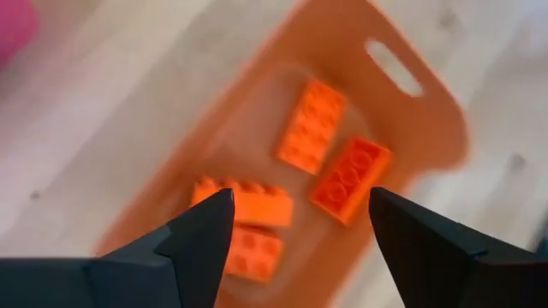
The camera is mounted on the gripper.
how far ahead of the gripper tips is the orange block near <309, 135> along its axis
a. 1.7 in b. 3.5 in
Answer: b. 3.5 in
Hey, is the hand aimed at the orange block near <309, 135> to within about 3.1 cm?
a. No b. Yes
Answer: b. Yes
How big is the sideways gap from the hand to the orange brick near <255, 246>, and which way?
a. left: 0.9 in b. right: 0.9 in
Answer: a. left: 0.9 in
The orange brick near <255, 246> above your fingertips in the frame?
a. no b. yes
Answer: a. no
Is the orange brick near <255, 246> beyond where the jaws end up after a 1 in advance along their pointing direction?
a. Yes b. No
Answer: a. Yes
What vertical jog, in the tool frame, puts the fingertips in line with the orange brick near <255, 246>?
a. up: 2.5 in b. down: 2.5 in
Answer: b. down: 2.5 in
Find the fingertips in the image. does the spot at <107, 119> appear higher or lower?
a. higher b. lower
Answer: a. higher
